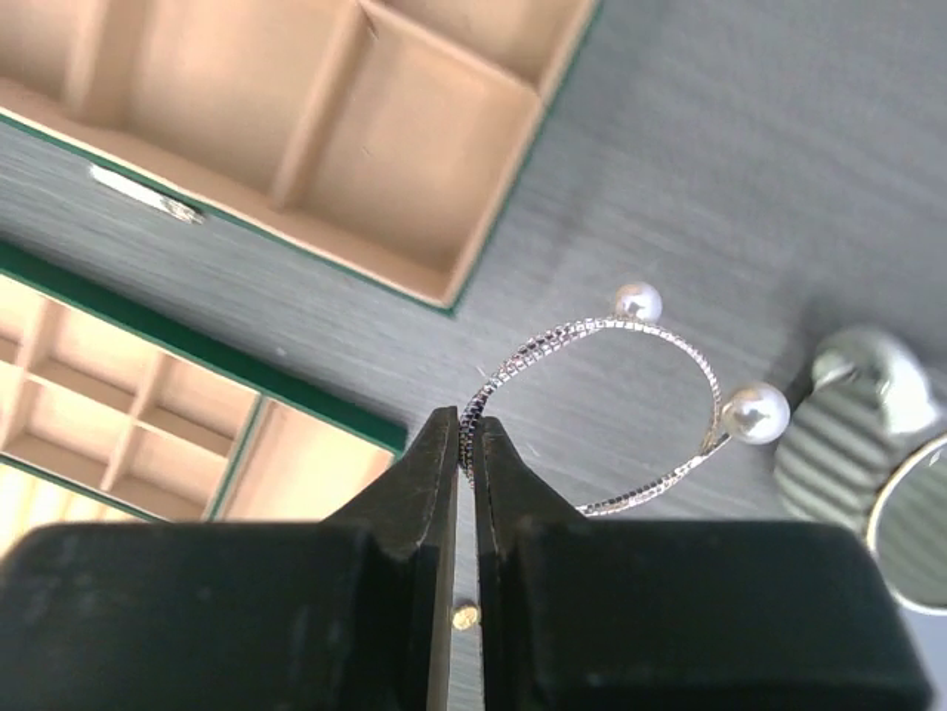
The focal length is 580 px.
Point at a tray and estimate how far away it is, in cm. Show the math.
Position in the image: (150, 418)
Opposite edges: (124, 512), (204, 338)
Apparent span = √((204 - 124)² + (512 - 338)²) = 192 px
Real span ≈ 9.2 cm
Distance = focal length × real span / apparent span = 580 × 9.2 / 192 = 27.8 cm
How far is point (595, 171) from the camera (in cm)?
25.1
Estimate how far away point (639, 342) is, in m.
0.276
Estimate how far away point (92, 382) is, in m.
0.266
